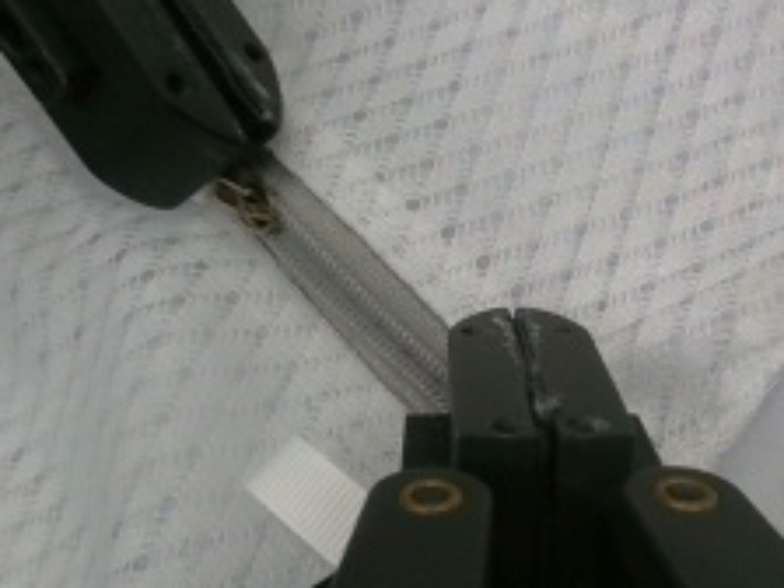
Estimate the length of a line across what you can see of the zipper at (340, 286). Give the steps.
Physical size ≈ 1.3 cm
Endpoints: (317, 309), (376, 254)
Size in pixels = √((376 - 317)² + (309 - 254)²) = 81 px
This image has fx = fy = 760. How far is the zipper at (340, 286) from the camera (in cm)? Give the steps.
Depth = focal length · physical size / size in pixels = 760 · 1.3 / 81 = 12.2 cm
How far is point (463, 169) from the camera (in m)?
0.130
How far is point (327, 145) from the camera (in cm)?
13.6
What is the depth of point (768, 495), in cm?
10.4
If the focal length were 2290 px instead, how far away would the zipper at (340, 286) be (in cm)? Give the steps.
Depth = focal length · physical size / size in pixels = 2290 · 1.3 / 81 = 36.8 cm
